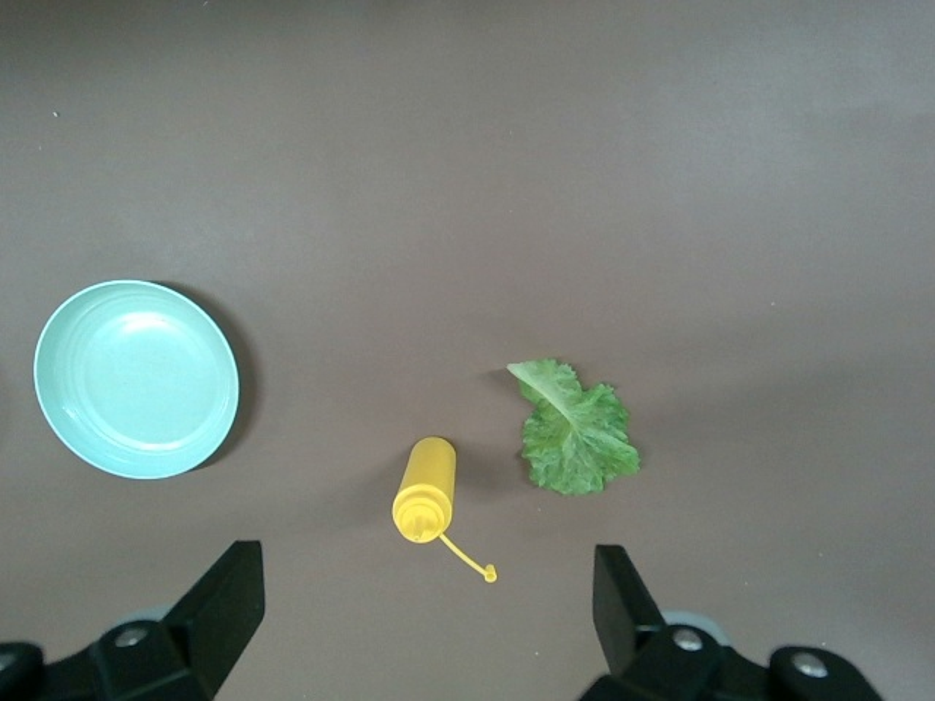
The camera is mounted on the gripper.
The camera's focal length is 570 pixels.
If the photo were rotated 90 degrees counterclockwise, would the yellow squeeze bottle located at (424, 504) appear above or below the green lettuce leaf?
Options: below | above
below
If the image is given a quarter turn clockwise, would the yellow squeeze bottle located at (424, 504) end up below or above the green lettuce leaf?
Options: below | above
above
